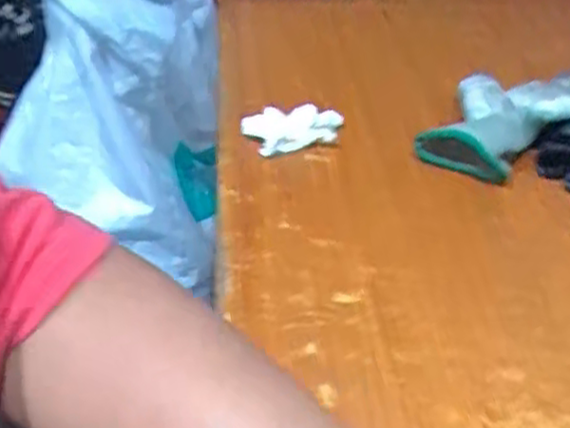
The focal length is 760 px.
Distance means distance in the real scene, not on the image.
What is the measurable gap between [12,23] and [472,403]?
902 millimetres

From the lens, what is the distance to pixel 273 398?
25.3cm

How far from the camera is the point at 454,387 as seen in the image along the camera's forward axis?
0.376 meters

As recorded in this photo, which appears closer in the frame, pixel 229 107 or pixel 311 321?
pixel 311 321

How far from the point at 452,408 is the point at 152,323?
165 millimetres

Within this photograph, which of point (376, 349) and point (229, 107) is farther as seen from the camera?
point (229, 107)

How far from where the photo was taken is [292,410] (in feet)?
0.823

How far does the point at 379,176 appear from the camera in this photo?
548 millimetres

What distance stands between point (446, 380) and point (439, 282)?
8.7 centimetres

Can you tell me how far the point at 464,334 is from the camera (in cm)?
41.2

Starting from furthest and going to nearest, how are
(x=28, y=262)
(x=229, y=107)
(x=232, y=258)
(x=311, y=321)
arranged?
1. (x=229, y=107)
2. (x=232, y=258)
3. (x=311, y=321)
4. (x=28, y=262)

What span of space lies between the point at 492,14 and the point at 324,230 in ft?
1.288

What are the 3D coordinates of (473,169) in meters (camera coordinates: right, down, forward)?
(0.136, -0.032, 0.549)

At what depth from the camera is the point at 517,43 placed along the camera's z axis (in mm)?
784

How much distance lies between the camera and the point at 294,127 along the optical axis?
1.911 feet

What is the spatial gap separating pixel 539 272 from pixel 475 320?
0.226 ft

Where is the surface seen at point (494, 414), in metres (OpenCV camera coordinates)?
(0.101, 0.096, 0.366)

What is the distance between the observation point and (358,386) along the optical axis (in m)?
0.381

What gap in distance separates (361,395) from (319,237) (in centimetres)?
12.7

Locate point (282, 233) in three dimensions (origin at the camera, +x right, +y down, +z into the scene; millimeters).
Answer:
(-2, 12, 480)

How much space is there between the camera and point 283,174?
1.769ft

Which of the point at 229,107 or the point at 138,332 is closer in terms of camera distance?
the point at 138,332

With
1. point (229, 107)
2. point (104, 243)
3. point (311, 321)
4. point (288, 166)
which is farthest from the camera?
point (229, 107)
